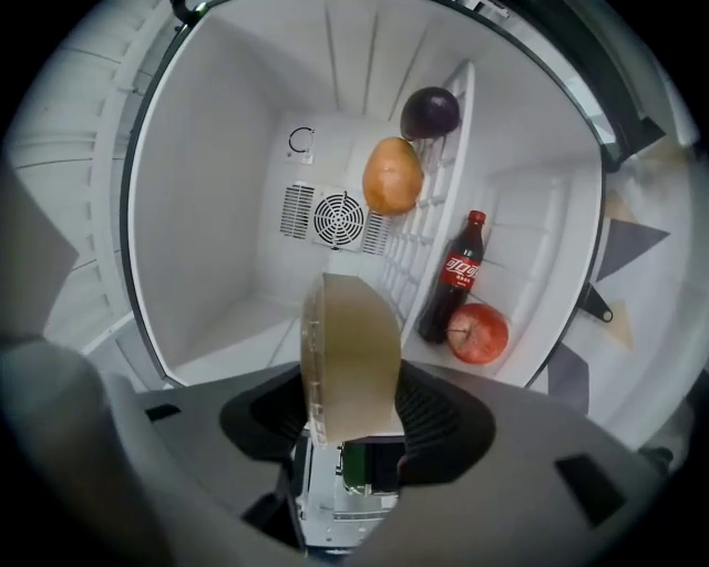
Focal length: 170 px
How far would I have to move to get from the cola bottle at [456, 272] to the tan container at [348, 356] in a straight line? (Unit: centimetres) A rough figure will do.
Around 24 centimetres

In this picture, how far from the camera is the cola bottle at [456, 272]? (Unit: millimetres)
Around 236 millimetres

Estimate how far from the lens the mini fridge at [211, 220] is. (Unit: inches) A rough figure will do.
Around 6 inches

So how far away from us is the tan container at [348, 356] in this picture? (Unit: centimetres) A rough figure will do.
Around 7 centimetres

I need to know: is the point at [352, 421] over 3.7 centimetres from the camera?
Yes

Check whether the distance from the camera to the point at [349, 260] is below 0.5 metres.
Yes

